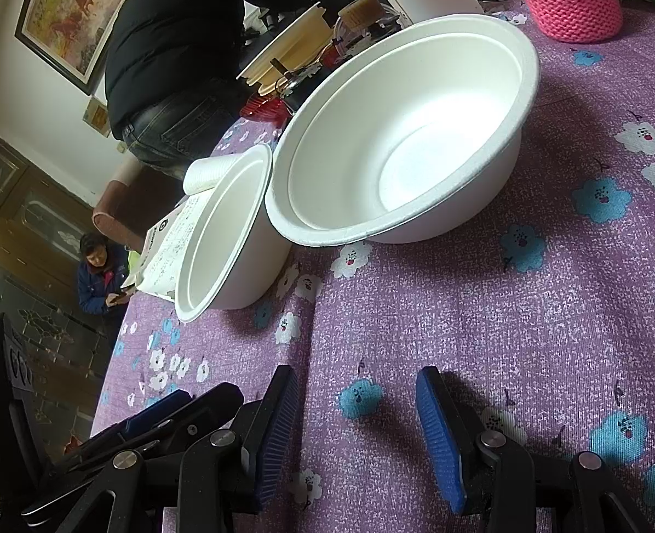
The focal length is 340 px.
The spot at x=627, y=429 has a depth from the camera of 60 mm.
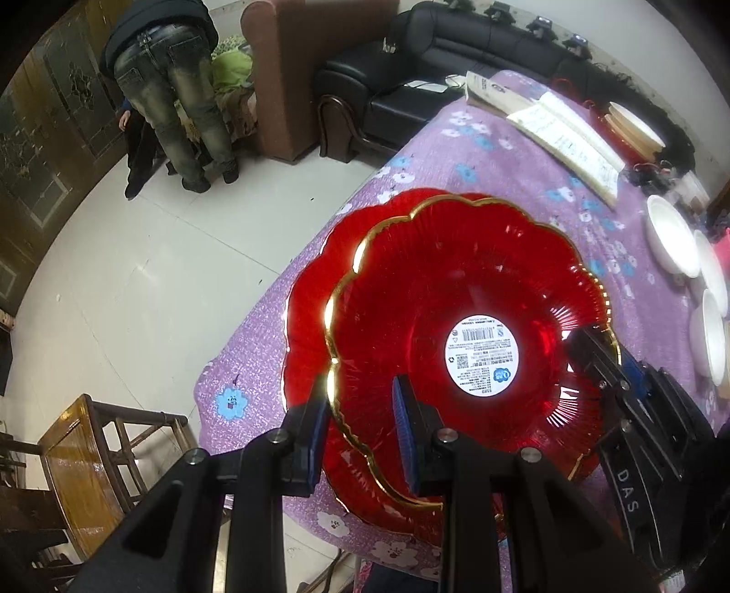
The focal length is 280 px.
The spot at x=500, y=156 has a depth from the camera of 243 mm.
